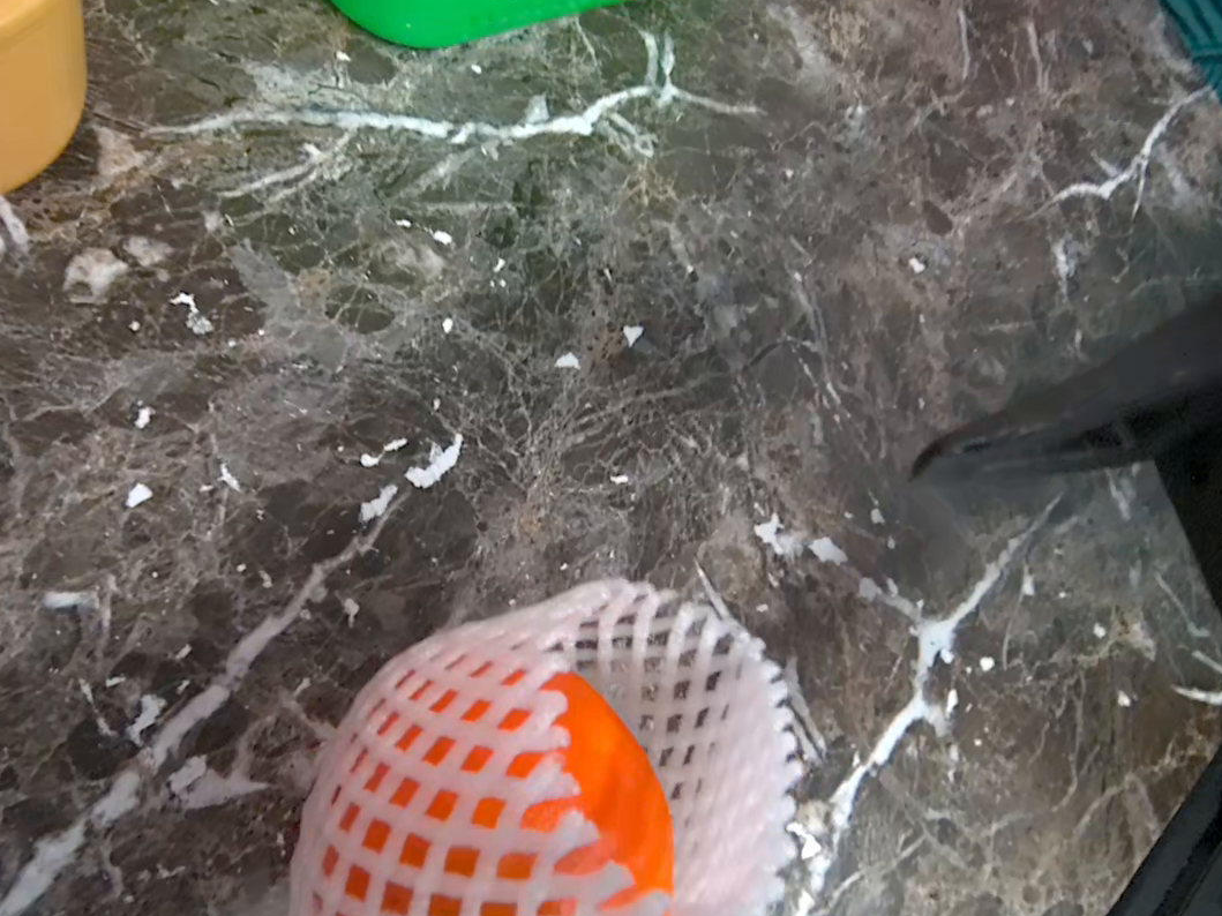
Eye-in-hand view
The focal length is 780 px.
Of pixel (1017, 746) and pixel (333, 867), pixel (1017, 746) is lower.
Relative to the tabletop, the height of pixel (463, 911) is 0.073 m.
